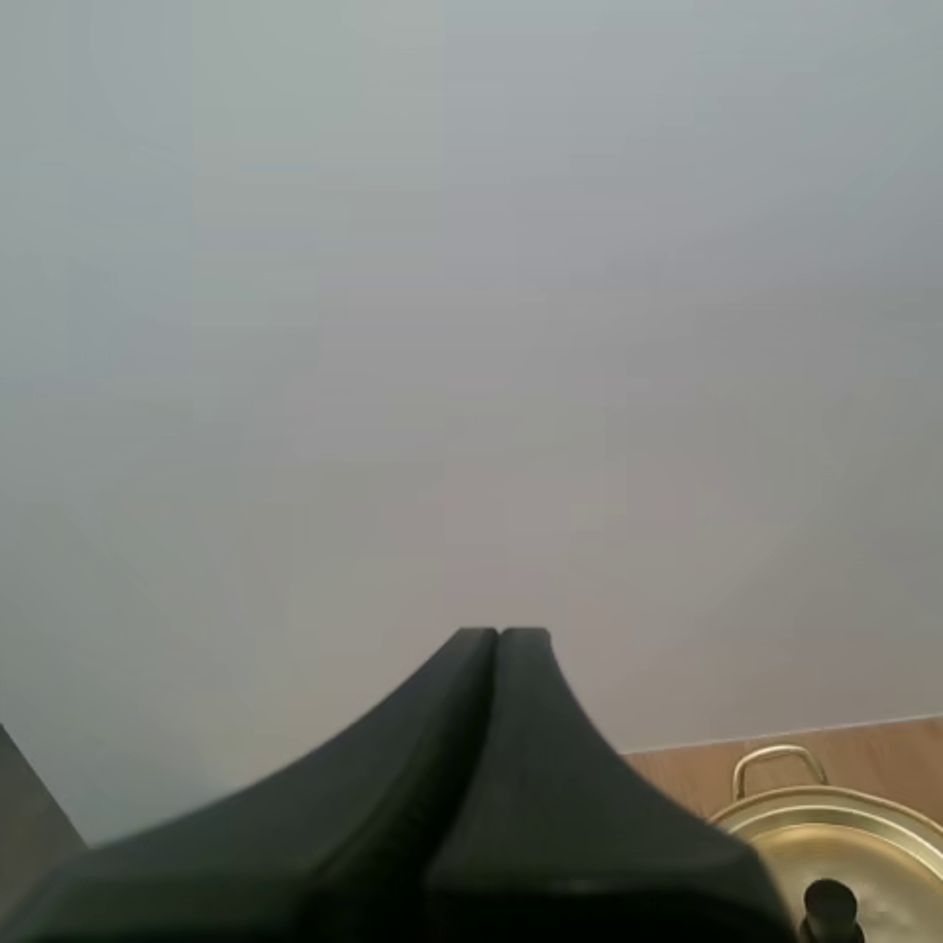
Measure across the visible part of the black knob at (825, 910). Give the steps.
True size ≈ 2.2 cm
Endpoints: (806, 910), (857, 910)
Apparent size = 857 - 806 = 51 px
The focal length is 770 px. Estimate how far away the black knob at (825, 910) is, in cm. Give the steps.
Distance from the camera = focal length * true size / apparent size = 770 * 2.2 / 51 = 33.2 cm
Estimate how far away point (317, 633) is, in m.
0.521
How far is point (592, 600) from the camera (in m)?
0.509
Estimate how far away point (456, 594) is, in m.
0.506
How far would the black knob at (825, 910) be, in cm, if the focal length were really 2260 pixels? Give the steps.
Distance from the camera = focal length * true size / apparent size = 2260 * 2.2 / 51 = 97.5 cm
